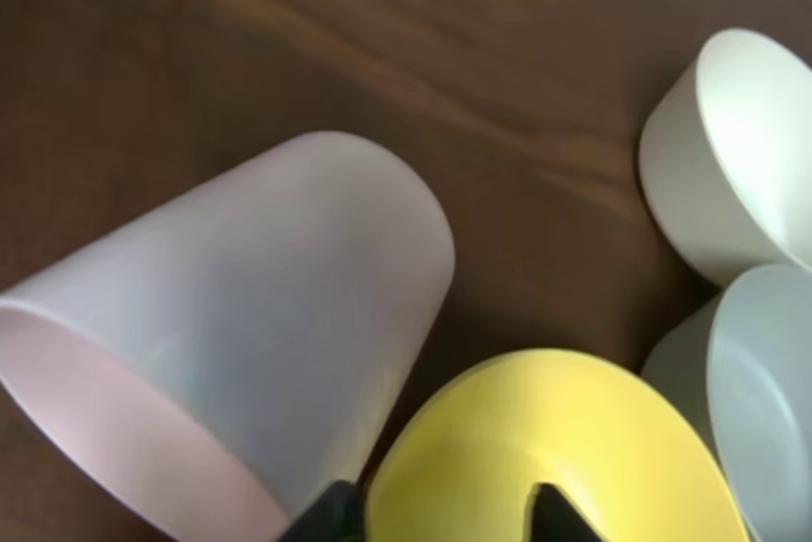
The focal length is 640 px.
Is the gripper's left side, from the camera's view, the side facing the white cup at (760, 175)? no
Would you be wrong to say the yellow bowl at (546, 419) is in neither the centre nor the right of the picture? yes
